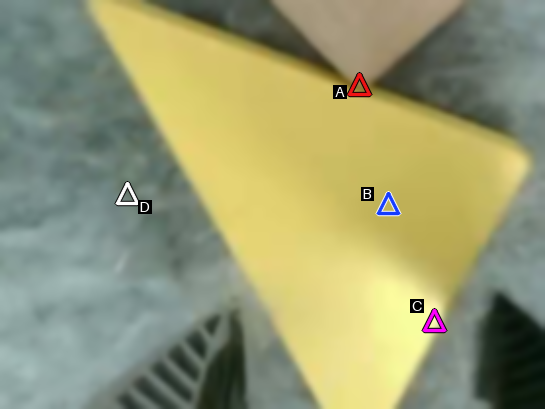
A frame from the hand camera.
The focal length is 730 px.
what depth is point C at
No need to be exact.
Roughly 5 in
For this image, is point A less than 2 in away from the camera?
Nope
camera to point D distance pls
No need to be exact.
Roughly 5 in
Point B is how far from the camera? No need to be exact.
Roughly 4 in
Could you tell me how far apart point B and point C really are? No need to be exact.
Roughly 1 in
